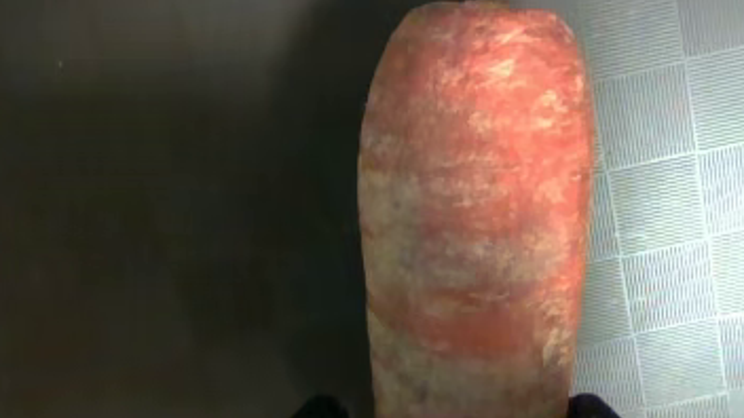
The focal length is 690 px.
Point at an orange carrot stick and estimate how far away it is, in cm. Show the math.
Position in the image: (474, 229)
Edge pixels: (366, 282), (582, 282)
Span in the image = 582 - 366 = 216 px
Physical span ≈ 2.3 cm
Distance from the camera = focal length · physical span / span in the image = 690 · 2.3 / 216 = 7.3 cm
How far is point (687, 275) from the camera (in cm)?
9.7
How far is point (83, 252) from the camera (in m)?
0.096
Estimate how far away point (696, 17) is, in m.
0.088
